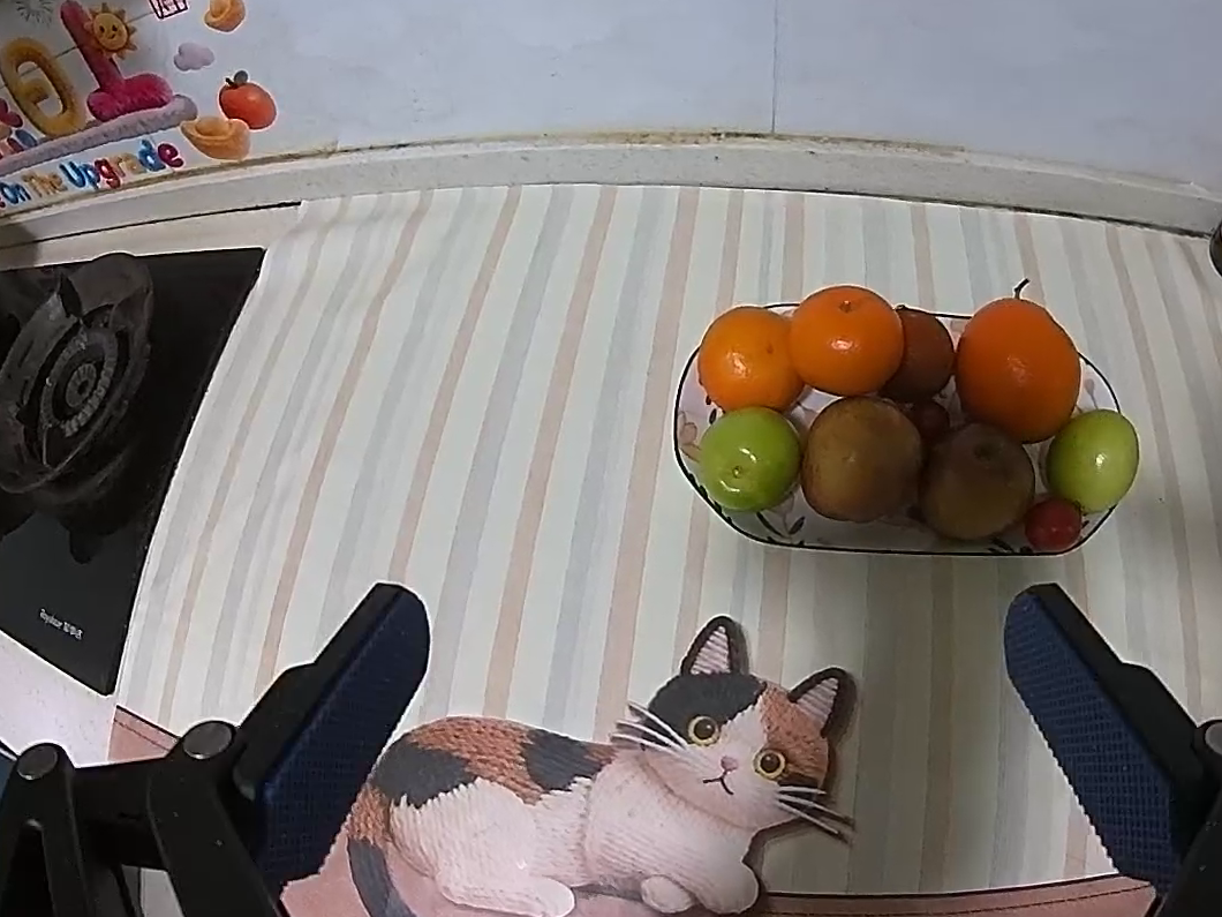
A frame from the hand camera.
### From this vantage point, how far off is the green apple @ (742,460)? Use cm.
34

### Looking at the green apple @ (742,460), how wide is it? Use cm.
5

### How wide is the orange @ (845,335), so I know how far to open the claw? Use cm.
6

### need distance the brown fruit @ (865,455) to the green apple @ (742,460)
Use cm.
6

